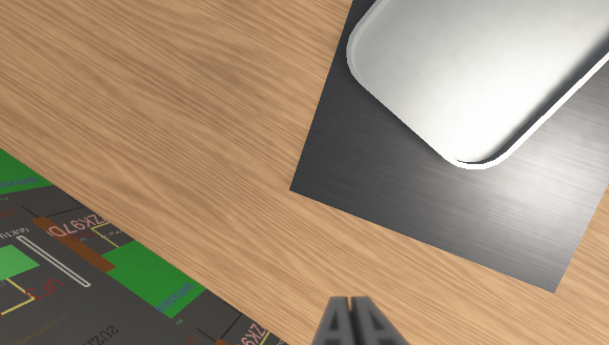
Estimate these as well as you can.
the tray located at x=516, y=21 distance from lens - 349 millimeters
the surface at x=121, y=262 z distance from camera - 600 millimeters
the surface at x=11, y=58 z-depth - 475 millimeters
